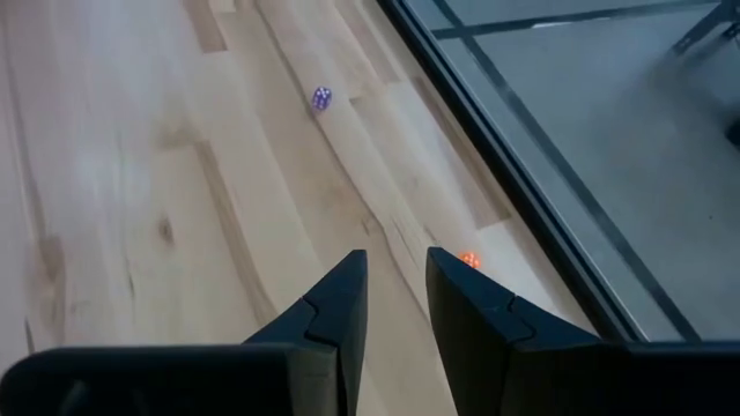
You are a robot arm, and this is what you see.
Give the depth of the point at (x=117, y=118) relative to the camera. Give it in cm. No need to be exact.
Around 29 cm.
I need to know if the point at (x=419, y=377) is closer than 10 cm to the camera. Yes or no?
No.
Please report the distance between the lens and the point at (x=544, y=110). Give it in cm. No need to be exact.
Depth: 177 cm.
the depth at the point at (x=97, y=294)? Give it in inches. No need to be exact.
Its depth is about 9 in.
